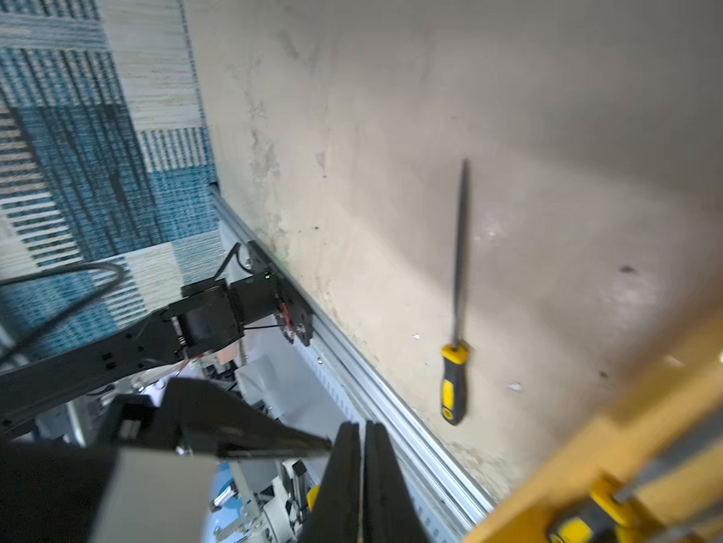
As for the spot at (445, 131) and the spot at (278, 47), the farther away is the spot at (278, 47).
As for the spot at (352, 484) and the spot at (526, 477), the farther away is the spot at (526, 477).
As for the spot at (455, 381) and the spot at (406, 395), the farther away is the spot at (406, 395).
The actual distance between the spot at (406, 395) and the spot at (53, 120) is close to 25.0 in.
